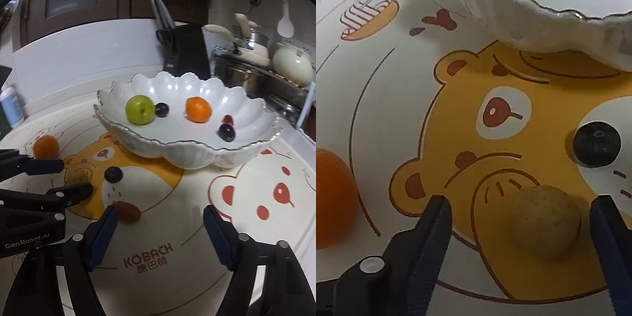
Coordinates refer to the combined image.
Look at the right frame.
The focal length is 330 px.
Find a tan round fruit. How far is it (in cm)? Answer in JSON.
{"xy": [546, 222], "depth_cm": 11.4}
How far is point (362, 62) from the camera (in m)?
0.197
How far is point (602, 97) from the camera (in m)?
0.169
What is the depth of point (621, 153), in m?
0.150
